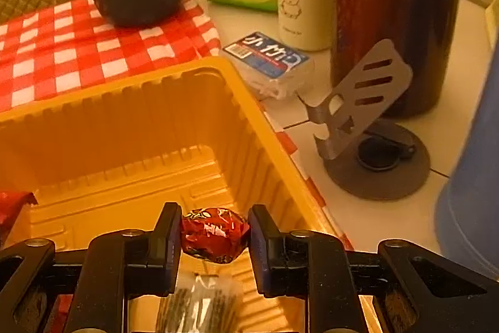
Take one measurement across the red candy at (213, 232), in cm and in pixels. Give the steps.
Real size ~ 1.8 cm
Opposite edges: (210, 261), (217, 207)
Size in the image = sqrt((217 - 210)**2 + (261 - 207)**2) = 54 px
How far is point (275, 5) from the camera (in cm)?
53.4
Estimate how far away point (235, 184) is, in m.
0.309
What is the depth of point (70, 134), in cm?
33.0
